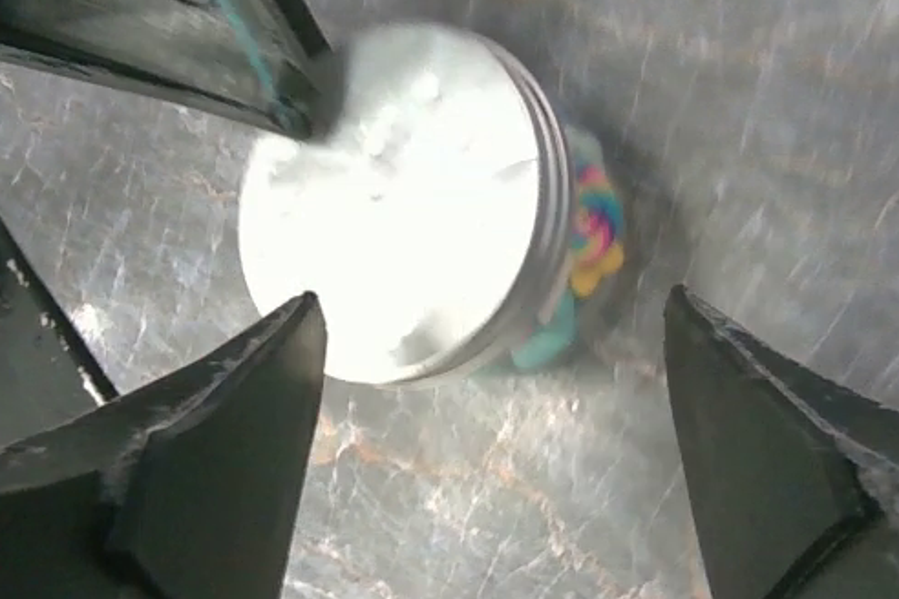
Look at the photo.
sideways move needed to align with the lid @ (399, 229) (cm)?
2.1 left
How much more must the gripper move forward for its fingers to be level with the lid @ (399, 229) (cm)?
2.6
